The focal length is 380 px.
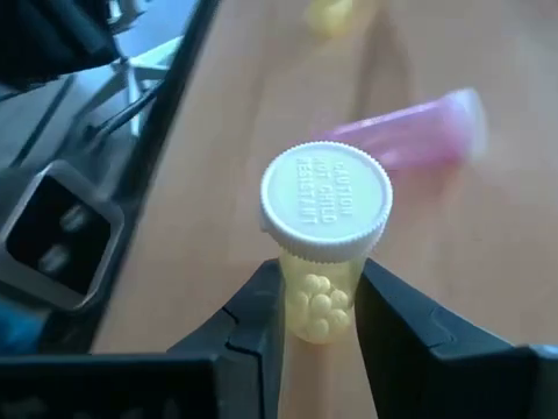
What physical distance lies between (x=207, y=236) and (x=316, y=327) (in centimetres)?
7.8

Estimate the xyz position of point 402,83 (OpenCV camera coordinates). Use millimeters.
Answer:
(63, -64, 189)

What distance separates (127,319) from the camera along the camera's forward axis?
6.05 inches

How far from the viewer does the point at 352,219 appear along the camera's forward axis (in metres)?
0.071

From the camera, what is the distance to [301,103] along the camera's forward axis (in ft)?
0.659

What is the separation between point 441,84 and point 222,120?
114 mm

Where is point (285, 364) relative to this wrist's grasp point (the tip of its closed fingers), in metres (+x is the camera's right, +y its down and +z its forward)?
(-0.010, 0.034, 0.019)

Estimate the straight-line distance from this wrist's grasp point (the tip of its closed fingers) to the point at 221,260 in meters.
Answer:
0.061

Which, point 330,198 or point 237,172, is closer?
point 330,198

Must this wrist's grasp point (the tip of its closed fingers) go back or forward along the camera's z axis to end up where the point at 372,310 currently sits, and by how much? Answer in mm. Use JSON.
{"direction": "back", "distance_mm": 25}

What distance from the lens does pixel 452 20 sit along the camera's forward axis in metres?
0.207

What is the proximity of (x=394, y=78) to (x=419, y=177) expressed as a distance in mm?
66

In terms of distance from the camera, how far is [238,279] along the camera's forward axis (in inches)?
5.93

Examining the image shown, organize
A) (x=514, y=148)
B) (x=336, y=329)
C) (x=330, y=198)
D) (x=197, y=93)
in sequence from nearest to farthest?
(x=330, y=198)
(x=336, y=329)
(x=514, y=148)
(x=197, y=93)

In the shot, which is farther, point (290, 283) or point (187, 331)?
point (187, 331)

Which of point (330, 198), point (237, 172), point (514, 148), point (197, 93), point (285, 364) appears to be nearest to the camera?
point (330, 198)

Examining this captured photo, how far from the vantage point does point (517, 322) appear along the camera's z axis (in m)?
0.116

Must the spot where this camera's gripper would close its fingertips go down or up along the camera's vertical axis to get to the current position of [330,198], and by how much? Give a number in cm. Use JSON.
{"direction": "up", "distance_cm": 2.1}

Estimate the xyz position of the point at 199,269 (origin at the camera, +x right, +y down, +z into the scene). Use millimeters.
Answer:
(-33, 25, 158)

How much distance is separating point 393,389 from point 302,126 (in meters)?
0.140

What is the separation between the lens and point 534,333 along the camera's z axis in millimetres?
113

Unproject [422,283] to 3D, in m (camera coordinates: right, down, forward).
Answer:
(0.050, 0.026, 0.131)

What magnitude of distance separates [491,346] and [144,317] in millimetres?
130

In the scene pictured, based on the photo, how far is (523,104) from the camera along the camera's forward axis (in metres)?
0.162

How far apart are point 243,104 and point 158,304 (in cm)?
11.8

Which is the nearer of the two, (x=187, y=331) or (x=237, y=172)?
(x=187, y=331)

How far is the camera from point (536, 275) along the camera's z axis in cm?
12.3
